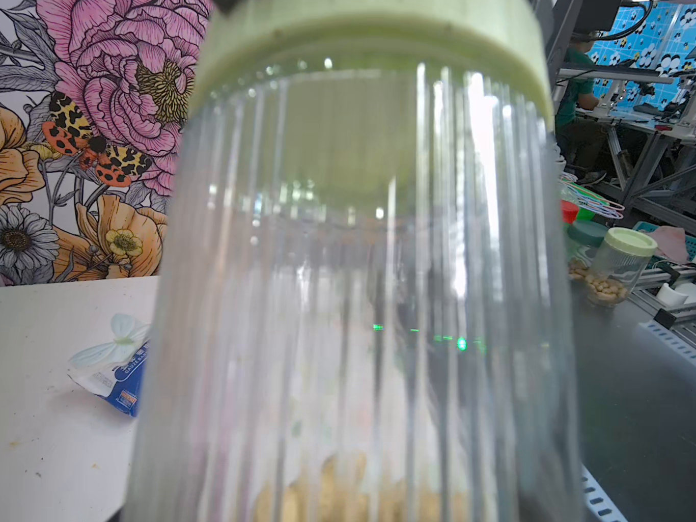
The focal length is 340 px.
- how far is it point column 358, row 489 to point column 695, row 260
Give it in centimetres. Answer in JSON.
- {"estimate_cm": 105.5}
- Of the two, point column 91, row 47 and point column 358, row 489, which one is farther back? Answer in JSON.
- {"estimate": "point column 91, row 47"}
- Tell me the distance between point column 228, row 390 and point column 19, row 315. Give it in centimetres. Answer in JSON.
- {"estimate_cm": 72.0}
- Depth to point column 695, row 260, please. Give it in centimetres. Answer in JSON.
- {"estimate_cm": 75.4}
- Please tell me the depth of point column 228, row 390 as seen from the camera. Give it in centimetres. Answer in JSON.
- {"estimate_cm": 5.5}
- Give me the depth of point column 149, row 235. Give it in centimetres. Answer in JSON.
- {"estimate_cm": 68.7}
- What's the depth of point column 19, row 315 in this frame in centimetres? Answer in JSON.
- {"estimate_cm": 56.2}
